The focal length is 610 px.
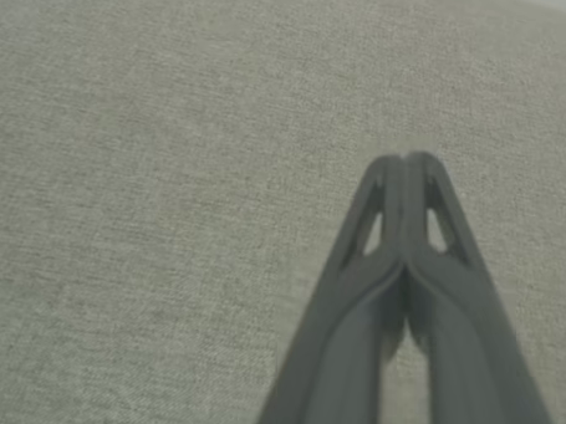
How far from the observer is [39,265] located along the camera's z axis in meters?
0.222

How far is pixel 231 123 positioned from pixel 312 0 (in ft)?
0.432

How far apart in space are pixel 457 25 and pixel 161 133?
8.11 inches

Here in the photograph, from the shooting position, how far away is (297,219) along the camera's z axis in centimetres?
24.4

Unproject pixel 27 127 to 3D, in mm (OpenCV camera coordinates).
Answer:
(-96, -34, 261)

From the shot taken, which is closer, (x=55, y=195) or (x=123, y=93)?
(x=55, y=195)

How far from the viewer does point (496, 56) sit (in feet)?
1.135

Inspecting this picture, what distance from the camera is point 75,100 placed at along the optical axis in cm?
27.3

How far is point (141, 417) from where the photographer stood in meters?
0.197

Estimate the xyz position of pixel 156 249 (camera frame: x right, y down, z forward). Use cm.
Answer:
(-4.2, 1.2, 23.0)

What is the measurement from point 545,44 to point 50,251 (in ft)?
1.021

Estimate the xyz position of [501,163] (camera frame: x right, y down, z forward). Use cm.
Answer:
(10.3, -2.2, 27.8)

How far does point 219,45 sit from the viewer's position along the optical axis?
0.313 m

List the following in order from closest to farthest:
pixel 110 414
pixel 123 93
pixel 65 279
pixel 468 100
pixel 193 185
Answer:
pixel 110 414, pixel 65 279, pixel 193 185, pixel 123 93, pixel 468 100

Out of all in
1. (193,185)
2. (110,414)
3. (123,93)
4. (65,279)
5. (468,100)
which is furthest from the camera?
(468,100)

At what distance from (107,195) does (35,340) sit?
2.23 inches

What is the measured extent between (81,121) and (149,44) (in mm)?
60

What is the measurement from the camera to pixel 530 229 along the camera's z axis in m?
0.252

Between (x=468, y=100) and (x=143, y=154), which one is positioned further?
(x=468, y=100)

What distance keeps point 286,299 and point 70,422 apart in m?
0.071

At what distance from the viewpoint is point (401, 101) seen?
0.299 meters

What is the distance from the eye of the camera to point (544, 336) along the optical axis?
0.221m
